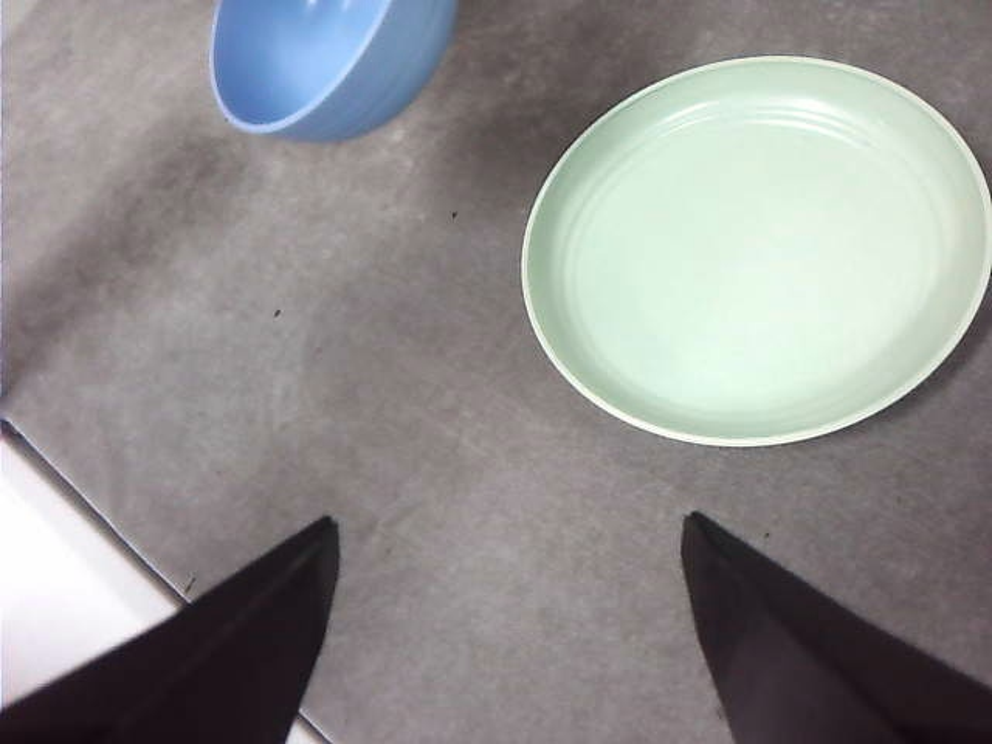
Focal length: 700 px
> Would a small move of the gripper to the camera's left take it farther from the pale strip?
no
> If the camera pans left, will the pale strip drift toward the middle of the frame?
yes
